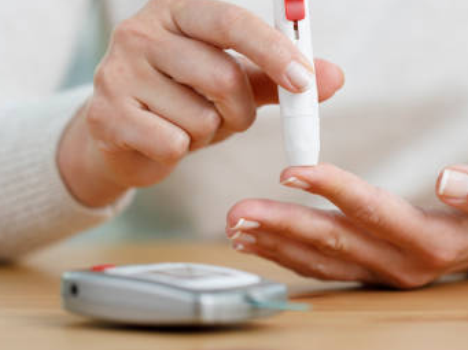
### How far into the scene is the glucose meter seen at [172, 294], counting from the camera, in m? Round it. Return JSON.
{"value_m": 0.56}

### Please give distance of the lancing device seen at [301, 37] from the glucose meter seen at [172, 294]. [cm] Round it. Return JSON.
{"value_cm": 14}

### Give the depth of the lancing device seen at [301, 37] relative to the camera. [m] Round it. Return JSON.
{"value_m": 0.65}

